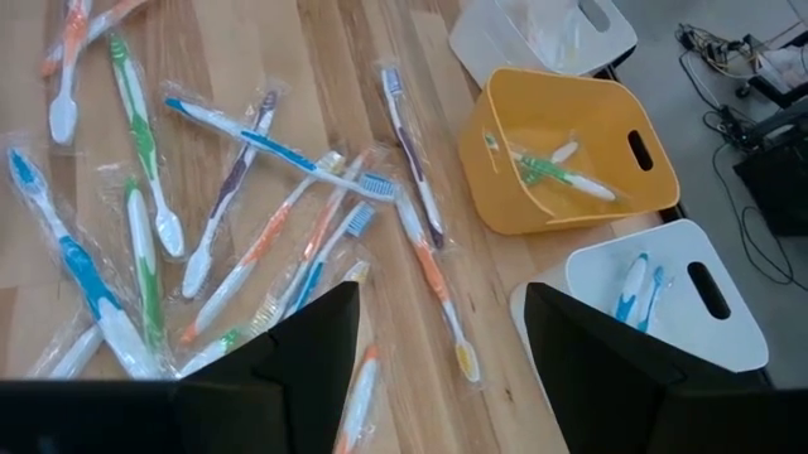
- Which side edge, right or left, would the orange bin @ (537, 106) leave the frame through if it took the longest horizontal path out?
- left
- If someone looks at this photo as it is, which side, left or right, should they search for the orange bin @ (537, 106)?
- right
